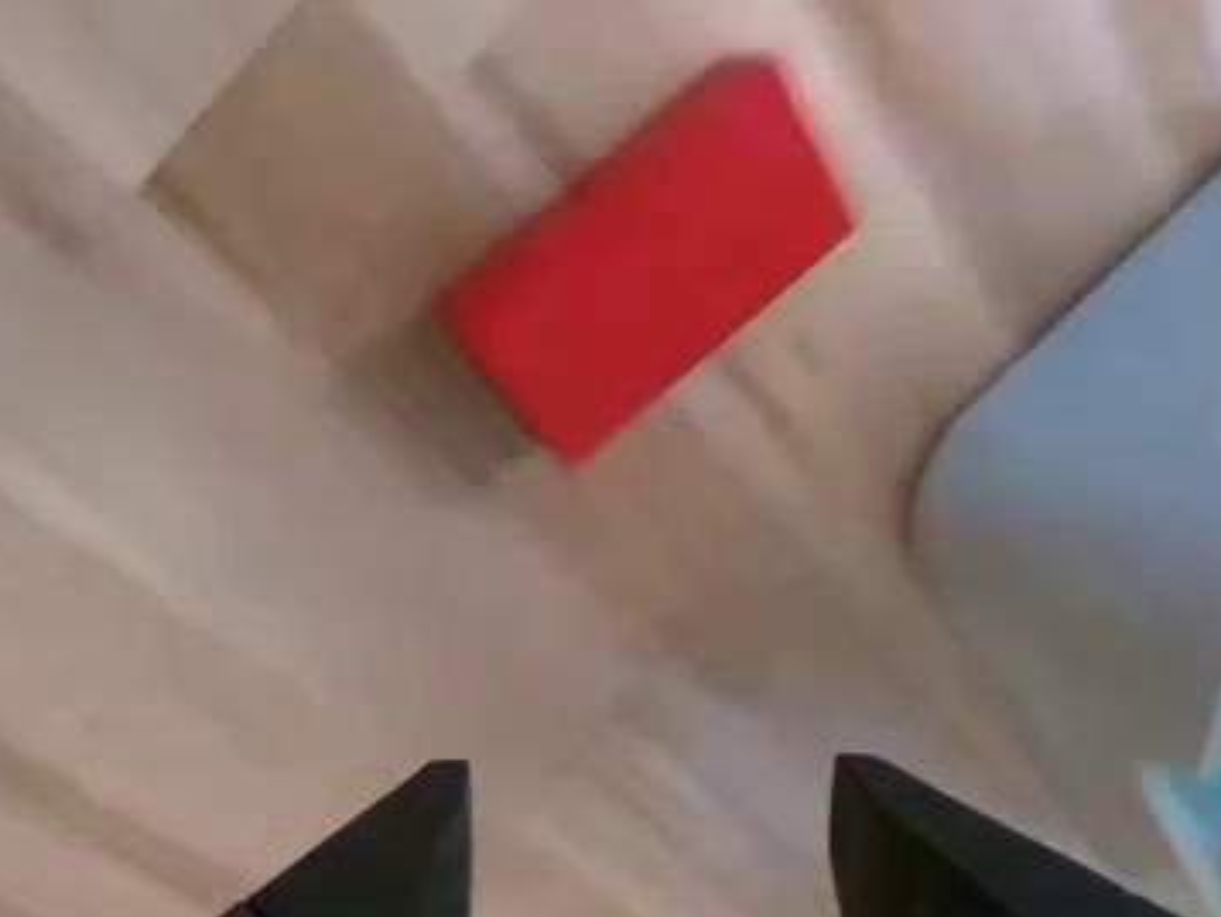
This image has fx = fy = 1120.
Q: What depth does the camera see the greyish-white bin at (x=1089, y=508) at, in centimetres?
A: approx. 17.4 centimetres
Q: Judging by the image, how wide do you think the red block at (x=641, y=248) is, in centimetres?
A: approx. 3.3 centimetres
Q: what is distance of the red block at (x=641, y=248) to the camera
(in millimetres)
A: approx. 161 millimetres
